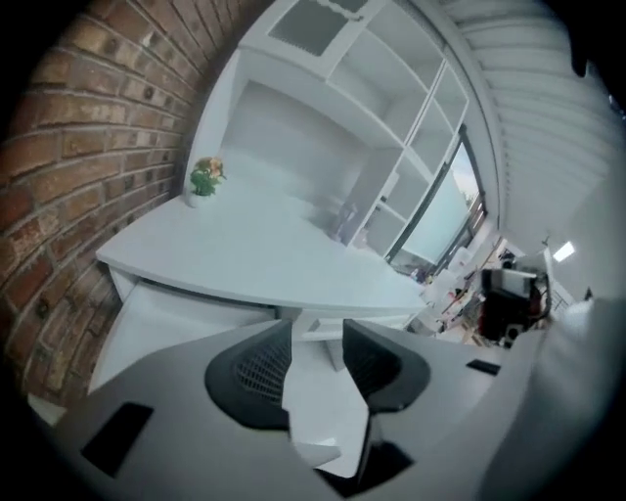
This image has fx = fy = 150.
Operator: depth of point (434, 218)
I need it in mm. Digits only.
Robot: 1711
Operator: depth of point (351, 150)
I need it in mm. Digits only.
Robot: 731
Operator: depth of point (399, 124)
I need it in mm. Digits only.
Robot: 500
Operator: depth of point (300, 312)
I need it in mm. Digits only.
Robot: 286
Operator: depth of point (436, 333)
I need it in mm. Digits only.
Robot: 1273
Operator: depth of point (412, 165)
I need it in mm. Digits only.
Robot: 557
